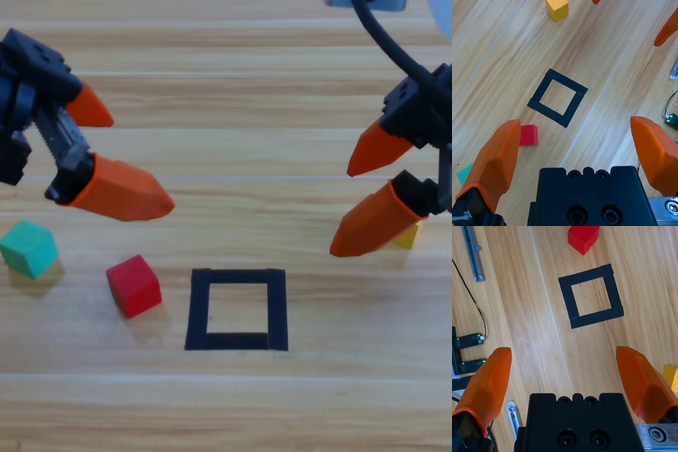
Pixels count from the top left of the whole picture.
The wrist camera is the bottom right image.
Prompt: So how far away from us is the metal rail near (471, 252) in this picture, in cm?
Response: 35.1 centimetres

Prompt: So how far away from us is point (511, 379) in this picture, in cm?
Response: 36.1 centimetres

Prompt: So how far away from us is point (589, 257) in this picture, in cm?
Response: 35.8 centimetres

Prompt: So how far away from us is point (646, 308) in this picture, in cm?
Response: 35.3 centimetres

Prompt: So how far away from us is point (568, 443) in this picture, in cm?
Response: 6.6 centimetres

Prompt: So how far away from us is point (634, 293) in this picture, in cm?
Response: 35.4 centimetres

